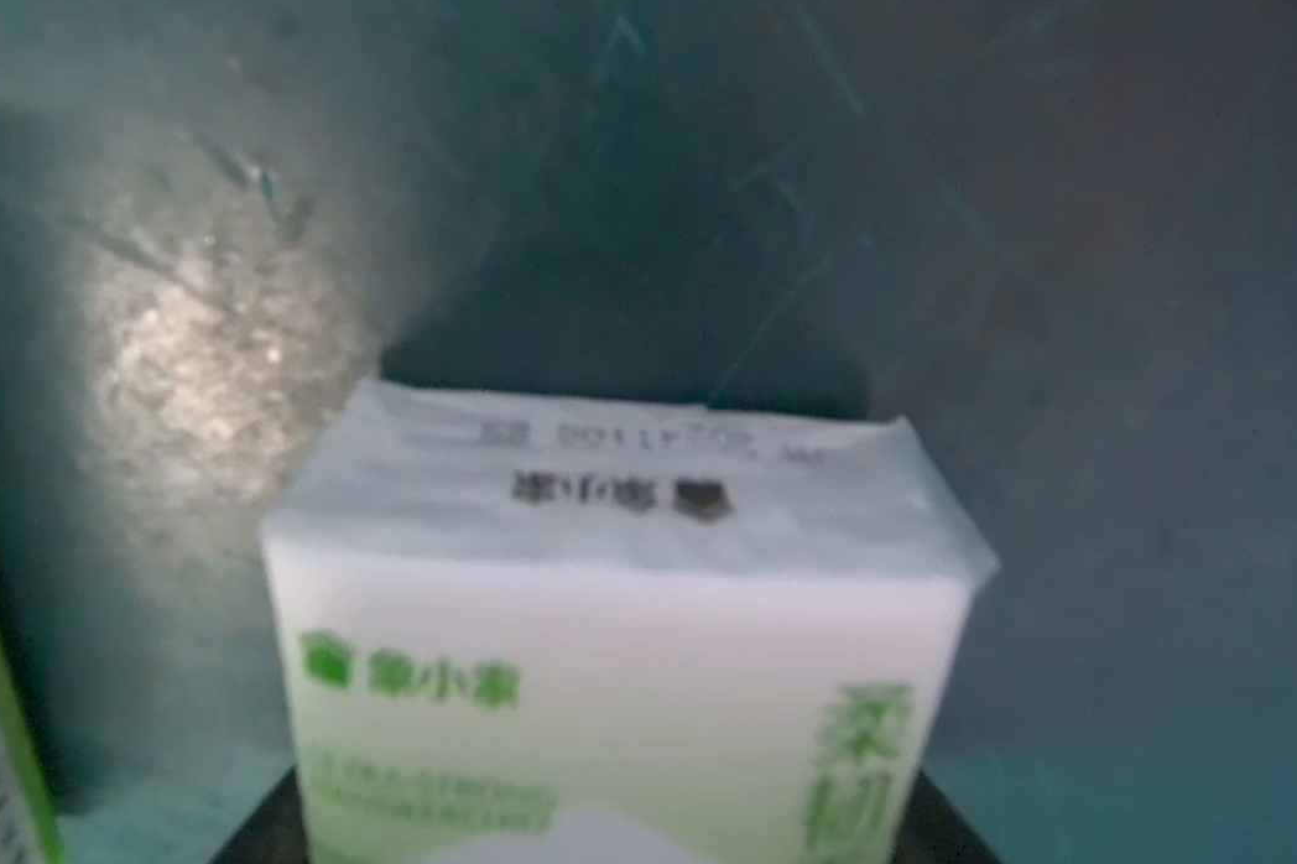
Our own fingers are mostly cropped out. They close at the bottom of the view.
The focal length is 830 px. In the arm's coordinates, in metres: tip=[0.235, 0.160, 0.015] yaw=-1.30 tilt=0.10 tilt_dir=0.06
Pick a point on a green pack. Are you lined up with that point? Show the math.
Green pack: pixel (613, 730)
Going straight down, the gripper lands at: (618, 843)
Error right in the image ≈ -0.003 m
Error up in the image ≈ 0.033 m
Image right, in the arm's axes = (cos(yaw), sin(yaw)) = (cos(-1.30), sin(-1.30)) = (0.267, -0.964)
Image up, in the arm's axes = (-sin(yaw), cos(yaw)) = (0.964, 0.267)
Move = error right × image right + error up × image up = -0.003 × (0.267, -0.964) + 0.033 × (0.964, 0.267) = (0.031, 0.012) m
Goal = tip + move = (0.235, 0.160) + (0.031, 0.012) = (0.266, 0.172) m
Distance to move = √(0.031² + 0.012²) = 0.033 m
Lined up (within 0.02 m)? 0.033 ≥ 0.02, so no
